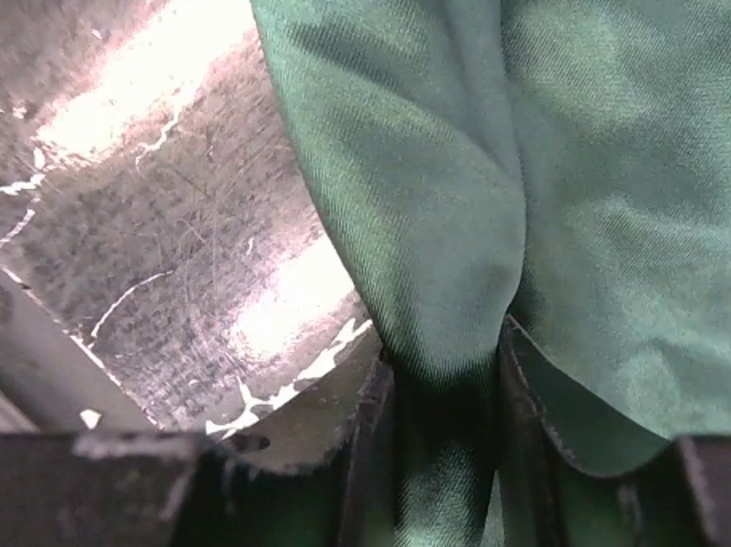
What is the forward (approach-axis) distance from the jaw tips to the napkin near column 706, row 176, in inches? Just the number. 0.9
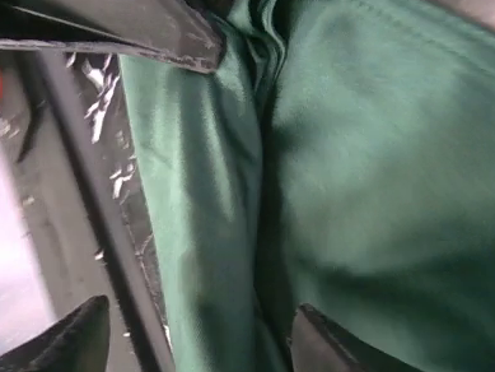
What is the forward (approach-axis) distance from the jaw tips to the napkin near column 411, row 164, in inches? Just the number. 0.5
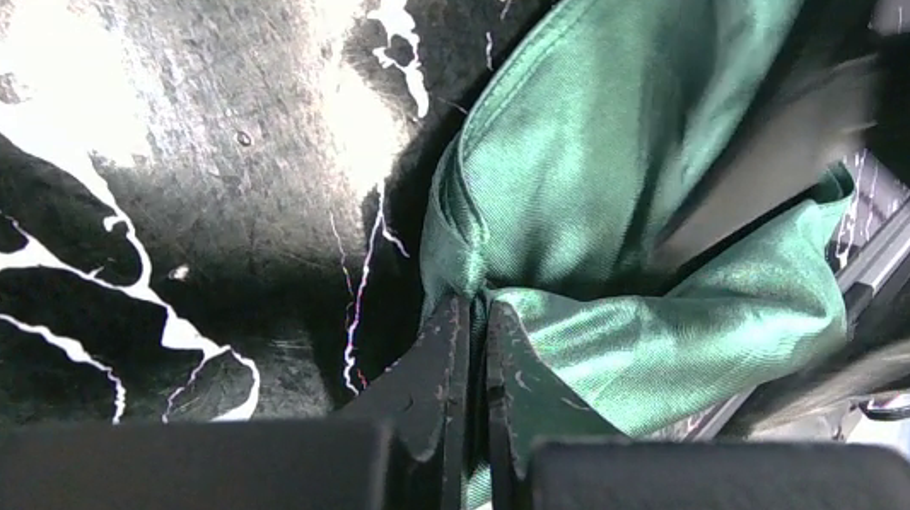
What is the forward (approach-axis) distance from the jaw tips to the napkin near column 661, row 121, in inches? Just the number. 3.1
